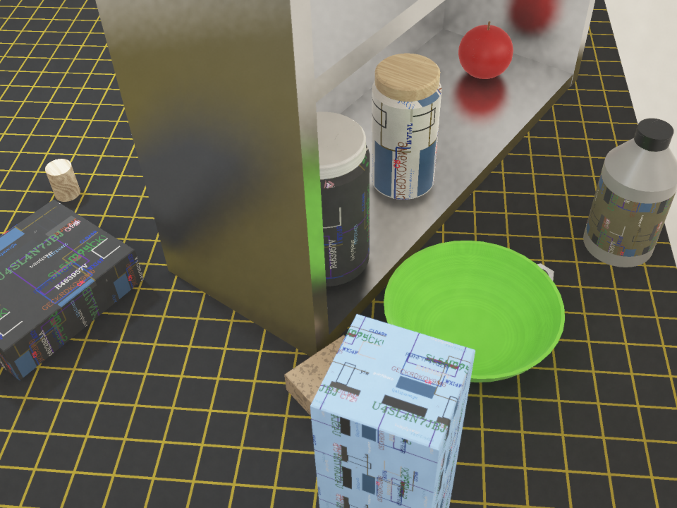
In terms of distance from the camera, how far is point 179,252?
0.731m

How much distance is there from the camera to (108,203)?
0.841 meters

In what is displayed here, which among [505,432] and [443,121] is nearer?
[505,432]

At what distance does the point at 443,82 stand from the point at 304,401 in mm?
470

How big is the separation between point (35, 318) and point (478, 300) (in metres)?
0.393

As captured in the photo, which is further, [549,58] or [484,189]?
[549,58]

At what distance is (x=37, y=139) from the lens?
92.0cm

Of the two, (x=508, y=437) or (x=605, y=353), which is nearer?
(x=508, y=437)

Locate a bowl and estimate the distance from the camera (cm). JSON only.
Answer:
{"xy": [479, 305], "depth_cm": 72.6}

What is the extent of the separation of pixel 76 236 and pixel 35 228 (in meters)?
0.044

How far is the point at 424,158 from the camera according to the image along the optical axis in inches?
30.18

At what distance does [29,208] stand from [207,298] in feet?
0.795

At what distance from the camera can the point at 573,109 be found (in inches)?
36.73

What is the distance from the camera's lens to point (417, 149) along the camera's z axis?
0.753 meters

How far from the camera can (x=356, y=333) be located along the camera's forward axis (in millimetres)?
460

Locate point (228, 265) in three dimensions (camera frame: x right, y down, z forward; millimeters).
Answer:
(-96, 10, 687)

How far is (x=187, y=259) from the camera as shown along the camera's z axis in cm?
72.9

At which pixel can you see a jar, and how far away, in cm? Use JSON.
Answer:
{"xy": [405, 125], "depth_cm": 73.1}

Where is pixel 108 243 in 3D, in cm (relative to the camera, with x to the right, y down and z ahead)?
(-21.6, -1.0, 73.9)
